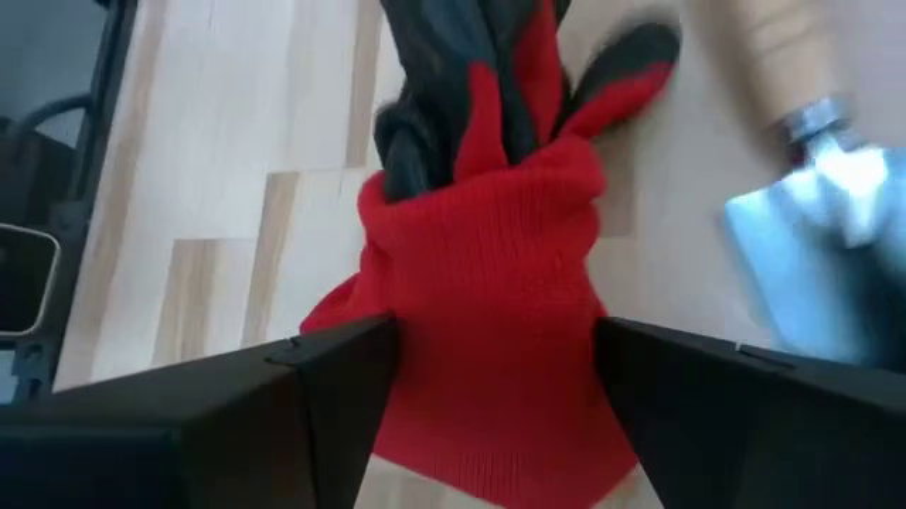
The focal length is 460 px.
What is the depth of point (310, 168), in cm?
17.0
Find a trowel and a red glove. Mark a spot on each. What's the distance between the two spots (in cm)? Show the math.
Trowel: pixel (816, 225), depth: about 10.8 cm
Red glove: pixel (501, 426), depth: about 10.1 cm
Gap in the image plane: about 8.8 cm
Depth gap = 10.8 - 10.1 = 0.7 cm
Straight-line distance = sqrt(gap in the image plane^2 + depth gap^2) = sqrt(8.8^2 + 0.7^2) = 8.8 cm
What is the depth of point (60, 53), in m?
0.243
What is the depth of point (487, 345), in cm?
9.8
